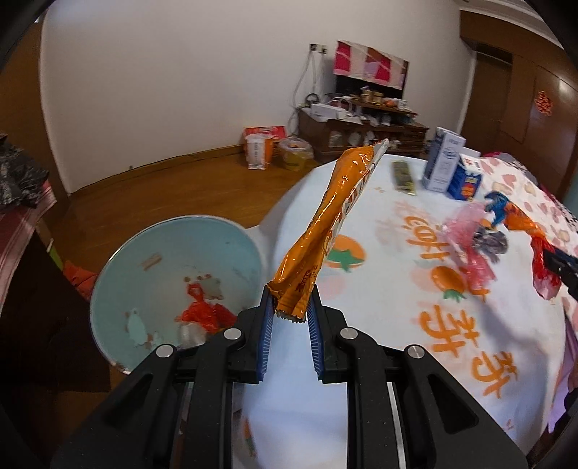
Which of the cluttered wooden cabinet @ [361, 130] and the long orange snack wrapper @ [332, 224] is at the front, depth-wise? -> The closer one is the long orange snack wrapper.
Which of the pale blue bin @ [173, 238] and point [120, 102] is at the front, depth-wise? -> The closer one is the pale blue bin @ [173, 238].
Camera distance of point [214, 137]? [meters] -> Somewhere near 1.769 m.
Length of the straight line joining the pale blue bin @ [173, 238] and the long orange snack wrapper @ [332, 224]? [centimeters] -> Just about 27.3 cm.
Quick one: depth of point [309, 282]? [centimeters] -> Roughly 10.4 cm.
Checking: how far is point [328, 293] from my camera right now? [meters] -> I'd say 0.197 m.
